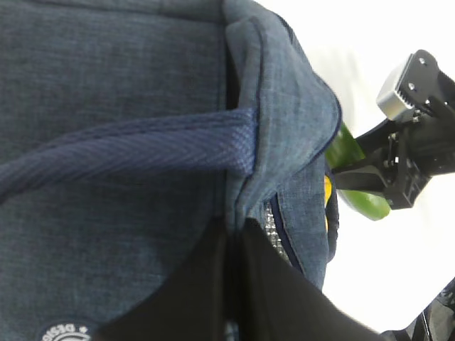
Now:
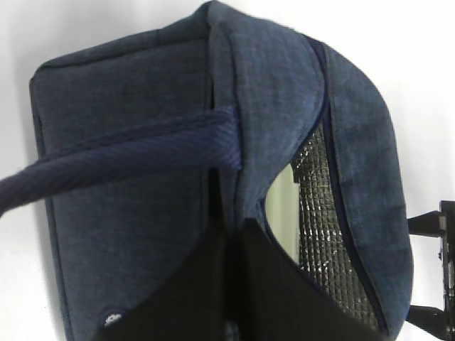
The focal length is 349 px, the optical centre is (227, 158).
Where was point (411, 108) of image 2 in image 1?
[351, 36]
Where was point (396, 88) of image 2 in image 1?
[329, 16]
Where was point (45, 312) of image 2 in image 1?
out of view
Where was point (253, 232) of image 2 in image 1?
on the gripper
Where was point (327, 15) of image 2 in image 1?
out of view
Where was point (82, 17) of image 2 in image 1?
out of view
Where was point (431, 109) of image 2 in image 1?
[375, 34]
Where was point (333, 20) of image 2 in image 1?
out of view
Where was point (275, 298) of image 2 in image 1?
on the gripper
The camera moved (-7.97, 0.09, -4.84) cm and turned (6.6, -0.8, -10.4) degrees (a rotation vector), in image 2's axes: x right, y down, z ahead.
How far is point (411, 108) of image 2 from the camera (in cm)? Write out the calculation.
In image 1: (351, 36)
Lens distortion: small
Corrected for the turn = (351, 36) rotated by (-6.6, 0.8, 10.4) degrees = (369, 103)
Disparity in x = 369 - 411 = -42 px
Pixels from centre = 369 - 227 = 142 px
Depth = (focal length × move right - pixels from centre × move ahead) / disparity = (349 × (-7.97) - 142 × (-4.84)) / (-42) = (-2781.53 - (-687.28)) / (-42) = -2094.25 / (-42) = 49.9 cm
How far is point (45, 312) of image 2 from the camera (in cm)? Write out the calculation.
In image 1: out of view, so can't triangulate
Estimated depth ≈ 26.0 cm
